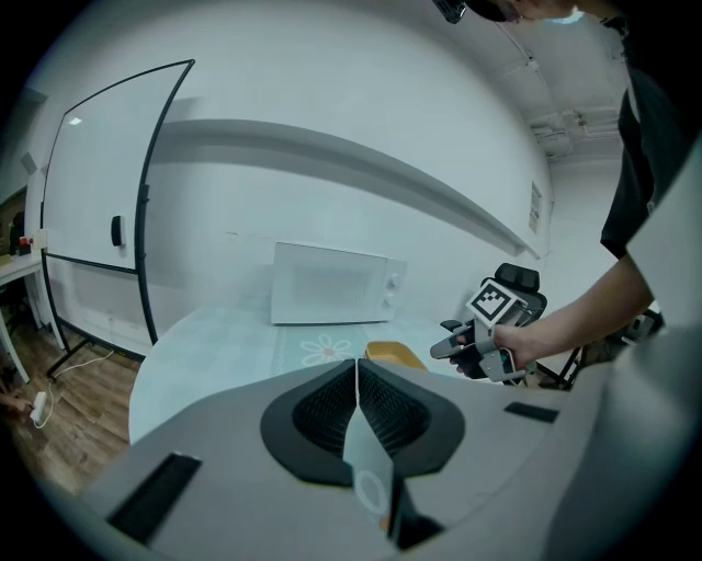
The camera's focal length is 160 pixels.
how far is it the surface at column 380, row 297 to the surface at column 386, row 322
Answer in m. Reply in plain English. The Euclidean distance from the surface at column 380, row 297 to the surface at column 386, row 322 measures 0.138 m.
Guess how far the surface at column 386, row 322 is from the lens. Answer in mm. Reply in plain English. The surface at column 386, row 322 appears at a camera distance of 665 mm.
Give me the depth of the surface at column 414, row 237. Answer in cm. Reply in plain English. The surface at column 414, row 237 has a depth from the camera of 101.5 cm.
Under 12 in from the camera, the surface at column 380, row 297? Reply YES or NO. NO
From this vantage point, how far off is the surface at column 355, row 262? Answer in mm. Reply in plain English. The range from the camera to the surface at column 355, row 262 is 518 mm.
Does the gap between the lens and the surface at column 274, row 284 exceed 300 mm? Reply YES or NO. YES
